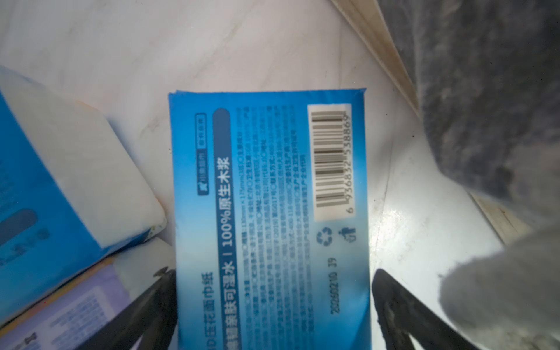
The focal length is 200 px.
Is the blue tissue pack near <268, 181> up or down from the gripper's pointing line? Up.
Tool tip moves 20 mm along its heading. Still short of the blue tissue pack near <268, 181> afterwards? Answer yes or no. No.
